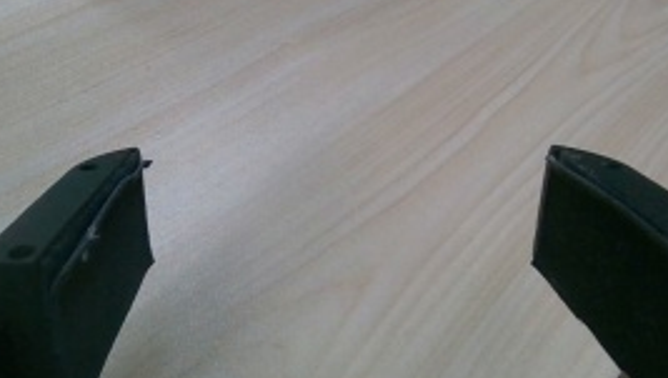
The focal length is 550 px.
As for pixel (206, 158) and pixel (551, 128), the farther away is pixel (551, 128).
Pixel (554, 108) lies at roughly 21.6 centimeters from the camera.
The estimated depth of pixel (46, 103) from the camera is 14.8 centimeters.
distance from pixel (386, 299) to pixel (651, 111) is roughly 15.4 centimeters
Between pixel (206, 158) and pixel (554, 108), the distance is 13.8 centimeters.
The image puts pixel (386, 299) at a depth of 15.9 centimeters.
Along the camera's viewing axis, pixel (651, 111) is 23.5 centimeters out.
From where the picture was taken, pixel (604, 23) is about 25.2 centimeters away.
